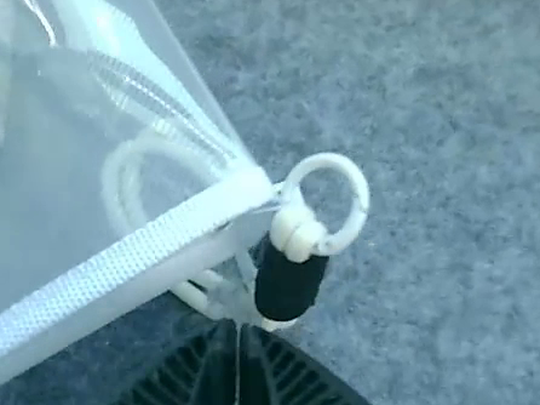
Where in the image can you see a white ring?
(328, 199)

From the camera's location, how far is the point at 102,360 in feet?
0.541

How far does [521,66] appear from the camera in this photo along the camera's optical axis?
0.670 ft

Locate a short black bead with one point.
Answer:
[288, 285]

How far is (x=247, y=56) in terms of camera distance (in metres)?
0.200

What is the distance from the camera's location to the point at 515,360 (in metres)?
0.169

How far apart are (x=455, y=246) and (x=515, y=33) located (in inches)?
3.49

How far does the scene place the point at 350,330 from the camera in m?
0.170

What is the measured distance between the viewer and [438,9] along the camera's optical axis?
0.211 metres

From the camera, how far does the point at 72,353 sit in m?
0.165

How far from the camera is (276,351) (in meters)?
0.117

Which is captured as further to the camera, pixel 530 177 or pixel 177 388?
pixel 530 177

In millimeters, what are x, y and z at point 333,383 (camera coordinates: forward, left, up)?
(105, -12, -35)

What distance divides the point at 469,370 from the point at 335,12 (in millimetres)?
135

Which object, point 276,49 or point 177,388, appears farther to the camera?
point 276,49

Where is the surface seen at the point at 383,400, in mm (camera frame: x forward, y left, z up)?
(164, -35, -60)

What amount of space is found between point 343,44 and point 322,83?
1.8cm

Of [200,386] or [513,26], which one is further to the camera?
[513,26]

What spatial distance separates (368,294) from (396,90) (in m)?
0.075
